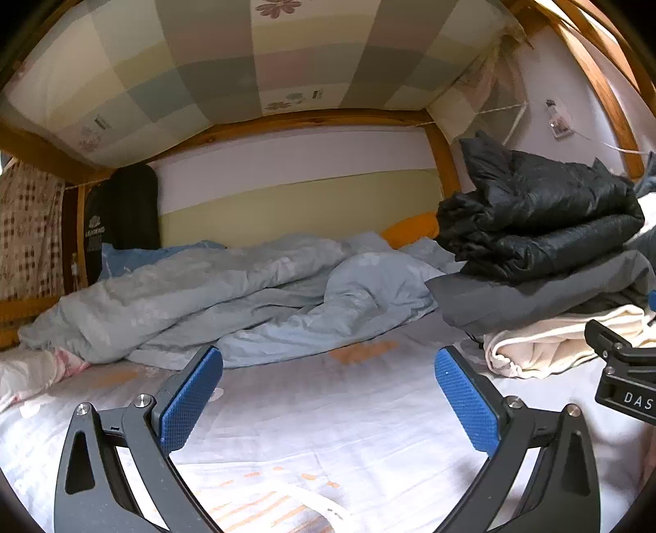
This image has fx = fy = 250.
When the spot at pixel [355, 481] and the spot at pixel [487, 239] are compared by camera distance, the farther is the spot at pixel [487, 239].
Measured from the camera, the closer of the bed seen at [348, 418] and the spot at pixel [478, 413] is the spot at pixel [478, 413].
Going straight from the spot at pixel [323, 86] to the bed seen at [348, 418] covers 101.7 cm.
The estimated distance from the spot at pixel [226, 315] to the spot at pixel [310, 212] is 65.3 cm.
